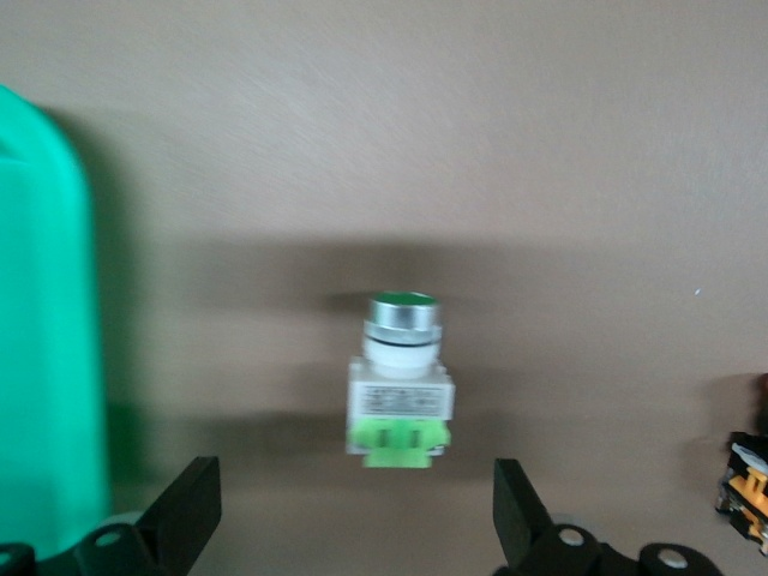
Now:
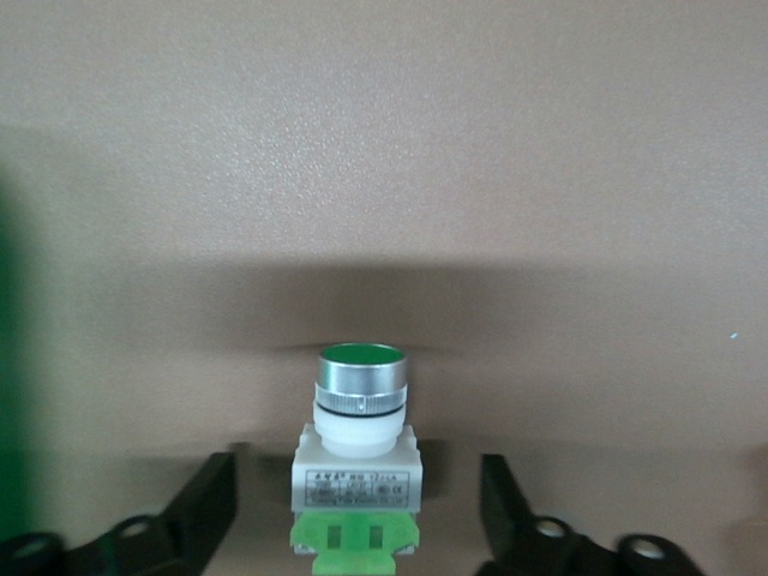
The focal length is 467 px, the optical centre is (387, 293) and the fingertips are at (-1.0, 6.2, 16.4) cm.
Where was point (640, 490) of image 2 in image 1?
[616, 416]
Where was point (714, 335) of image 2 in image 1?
[682, 291]
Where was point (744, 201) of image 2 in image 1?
[711, 181]
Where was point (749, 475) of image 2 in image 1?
[703, 403]
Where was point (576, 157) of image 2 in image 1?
[577, 143]
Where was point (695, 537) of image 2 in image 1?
[657, 452]
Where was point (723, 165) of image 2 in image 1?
[695, 151]
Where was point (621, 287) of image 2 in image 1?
[609, 251]
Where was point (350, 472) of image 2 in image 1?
[396, 388]
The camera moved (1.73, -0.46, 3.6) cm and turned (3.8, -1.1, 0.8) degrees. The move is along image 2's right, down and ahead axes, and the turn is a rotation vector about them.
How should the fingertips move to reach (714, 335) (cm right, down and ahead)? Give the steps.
In image 1: (682, 291)
Lens distortion: small
Corrected for the turn = (682, 291) rotated by (-3.8, 1.1, -0.8) degrees = (695, 318)
Parallax in x = 695 − 714 = -19 px
Pixels from centre = 695 − 387 = 308 px
Depth = (focal length × move right − pixels from centre × move ahead) / parallax = (467 × 1.73 − 308 × 3.6) / (-19) = (807.91 − 1108.8) / (-19) = -300.89 / (-19) = 15.8 cm
Right of the camera ≈ 11.2 cm
Down from the camera ≈ 1.5 cm
Offset = (right, down, depth) − fingertips = (11.2, 1.5, 15.8) − (-1.0, 6.2, 16.4) = (12.2, -4.7, -0.6) cm
Between the fingers? no
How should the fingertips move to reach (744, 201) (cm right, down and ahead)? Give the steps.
In image 1: (711, 181)
Lens distortion: small
Corrected for the turn = (711, 181) rotated by (-3.8, 1.1, -0.8) degrees = (718, 207)
Parallax in x = 718 − 744 = -26 px
Pixels from centre = 718 − 387 = 331 px
Depth = (focal length × move right − pixels from centre × move ahead) / parallax = (467 × 1.73 − 331 × 3.6) / (-26) = (807.91 − 1191.6) / (-26) = -383.69 / (-26) = 14.8 cm
Right of the camera ≈ 11.5 cm
Down from the camera ≈ -2.9 cm
Offset = (right, down, depth) − fingertips = (11.5, -2.9, 14.8) − (-1.0, 6.2, 16.4) = (12.5, -9.1, -1.6) cm
Between the fingers? no
